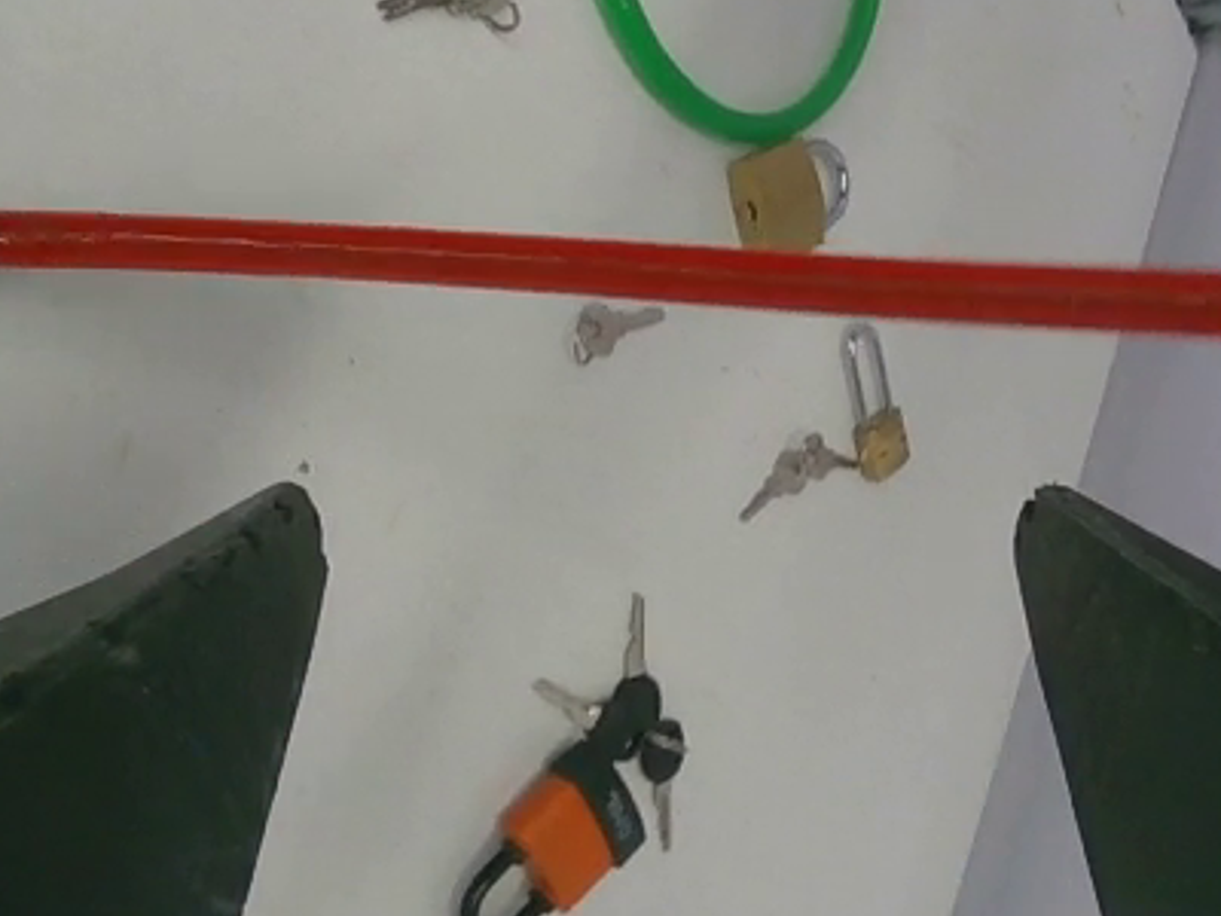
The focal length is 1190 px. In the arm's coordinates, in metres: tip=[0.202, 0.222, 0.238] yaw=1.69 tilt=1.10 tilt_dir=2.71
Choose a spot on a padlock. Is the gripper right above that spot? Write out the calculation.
Padlock: pixel (575, 825)
Going straight down, the gripper lands at: (62, 431)
Error right in the image ≈ 0.159 m
Error up in the image ≈ -0.144 m
Image right, in the arm's axes = (cos(yaw), sin(yaw)) = (cos(1.69), sin(1.69)) = (-0.119, 0.993)
Image up, in the arm's axes = (-sin(yaw), cos(yaw)) = (-0.993, -0.119)
Move = error right × image right + error up × image up = 0.159 × (-0.119, 0.993) + (-0.144) × (-0.993, -0.119) = (0.124, 0.175) m
New position = tip + move = (0.202, 0.222) + (0.124, 0.175) = (0.326, 0.397) m
Distance to move = √(0.124² + 0.175²) = 0.214 m
Lined up (within 0.02 m)? 0.214 ≥ 0.02, so no
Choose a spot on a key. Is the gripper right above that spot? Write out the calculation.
Key: pixel (596, 334)
Going straight down, the gripper lands at: (62, 431)
Error right in the image ≈ 0.185 m
Error up in the image ≈ 0.027 m
Image right, in the arm's axes = (cos(yaw), sin(yaw)) = (cos(1.69), sin(1.69)) = (-0.119, 0.993)
Image up, in the arm's axes = (-sin(yaw), cos(yaw)) = (-0.993, -0.119)
Move = error right × image right + error up × image up = 0.185 × (-0.119, 0.993) + 0.027 × (-0.993, -0.119) = (-0.049, 0.180) m
New position = tip + move = (0.202, 0.222) + (-0.049, 0.180) = (0.153, 0.402) m
Distance to move = √((-0.049)² + 0.180²) = 0.187 m
Lined up (within 0.02 m)? 0.187 ≥ 0.02, so no
